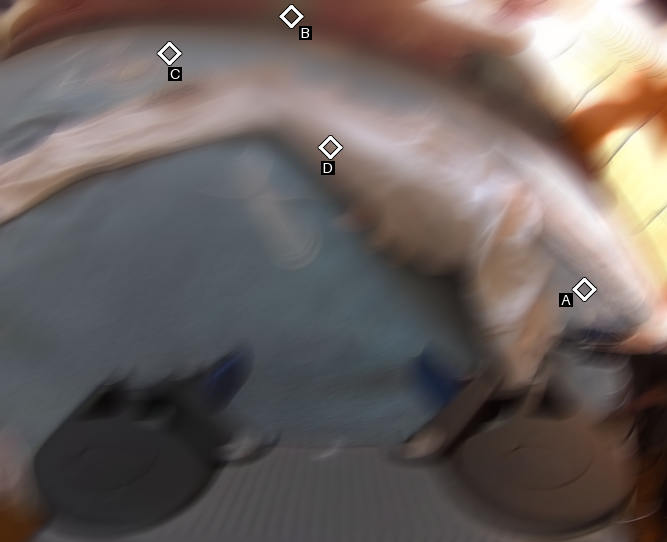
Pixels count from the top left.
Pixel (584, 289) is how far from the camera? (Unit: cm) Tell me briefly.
Roughly 36.9 cm from the viewpoint.
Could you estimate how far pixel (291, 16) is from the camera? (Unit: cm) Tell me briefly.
Looks like 62.3 cm.
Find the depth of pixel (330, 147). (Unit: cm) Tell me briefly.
Roughly 28.5 cm.
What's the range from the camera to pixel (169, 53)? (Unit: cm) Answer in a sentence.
Pixel (169, 53) sits about 39.3 cm away.
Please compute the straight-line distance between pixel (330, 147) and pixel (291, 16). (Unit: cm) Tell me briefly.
Around 70.1 cm.
